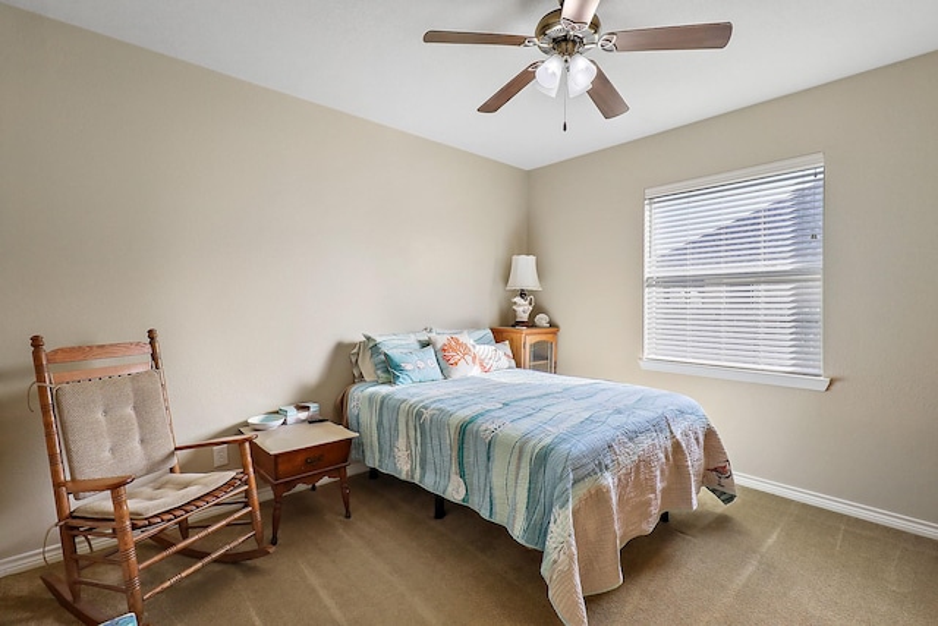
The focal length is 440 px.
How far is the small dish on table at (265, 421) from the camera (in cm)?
264.9
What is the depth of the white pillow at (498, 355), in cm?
355.5
